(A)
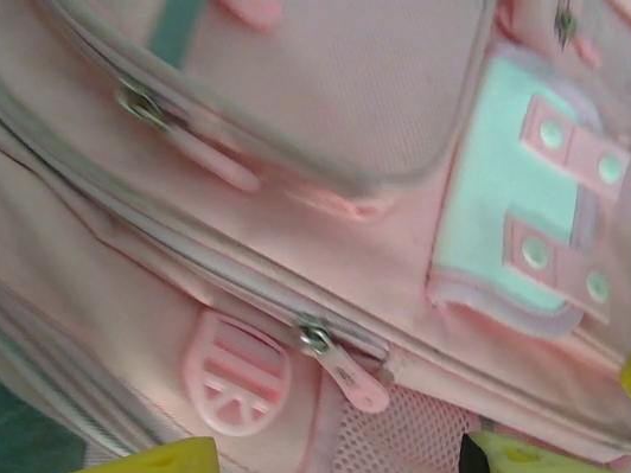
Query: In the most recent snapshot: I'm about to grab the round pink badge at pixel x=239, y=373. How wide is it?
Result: 3.3cm.
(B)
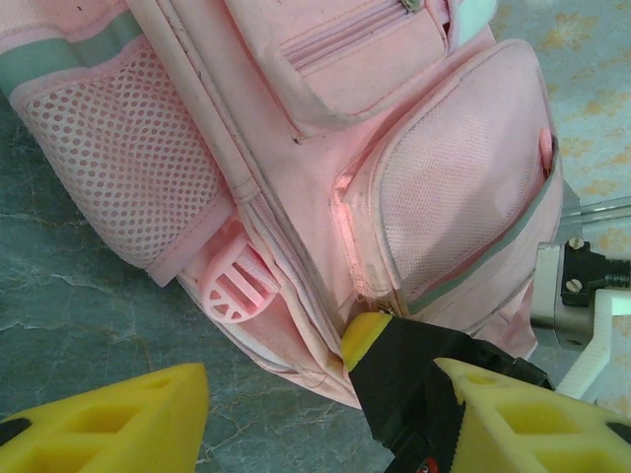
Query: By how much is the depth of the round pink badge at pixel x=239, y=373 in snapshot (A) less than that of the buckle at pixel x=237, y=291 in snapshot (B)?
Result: 3.5cm.
